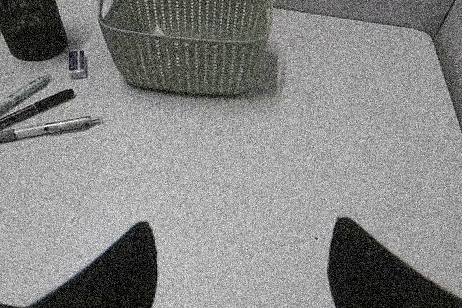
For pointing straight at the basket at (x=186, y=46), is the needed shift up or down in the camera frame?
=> Needs to go up.
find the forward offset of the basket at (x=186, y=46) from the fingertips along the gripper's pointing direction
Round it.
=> I'd say 14 in.
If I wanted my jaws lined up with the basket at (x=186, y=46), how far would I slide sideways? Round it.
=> 2 in to the left or so.
